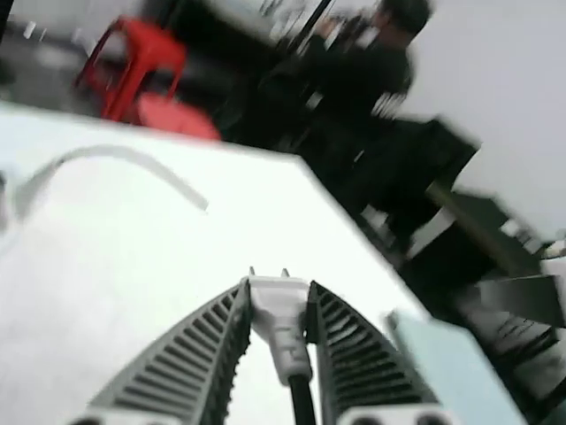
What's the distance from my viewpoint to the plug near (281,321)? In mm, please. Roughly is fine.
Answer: 116
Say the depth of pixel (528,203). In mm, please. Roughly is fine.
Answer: 2098
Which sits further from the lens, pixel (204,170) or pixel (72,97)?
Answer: pixel (72,97)
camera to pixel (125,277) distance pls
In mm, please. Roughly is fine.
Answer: 335
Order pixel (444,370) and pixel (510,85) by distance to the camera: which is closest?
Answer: pixel (444,370)
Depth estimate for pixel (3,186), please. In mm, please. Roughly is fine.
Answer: 309
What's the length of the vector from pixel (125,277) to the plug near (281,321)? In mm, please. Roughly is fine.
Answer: 257
